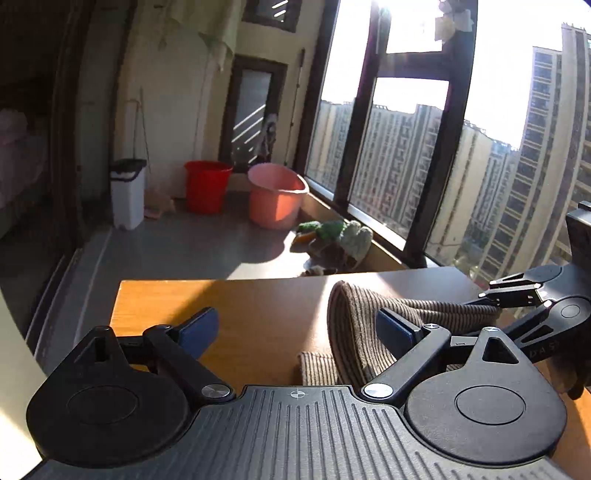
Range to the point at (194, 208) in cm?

As far as I can tell, the point at (194, 208) is 184 centimetres from the camera.

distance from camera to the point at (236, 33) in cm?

In this image, the depth of the point at (236, 33) is roughly 136 centimetres.

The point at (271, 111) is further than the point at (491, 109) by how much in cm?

The additional distance from the camera to the point at (271, 111), beyond the point at (491, 109), is 121 centimetres.

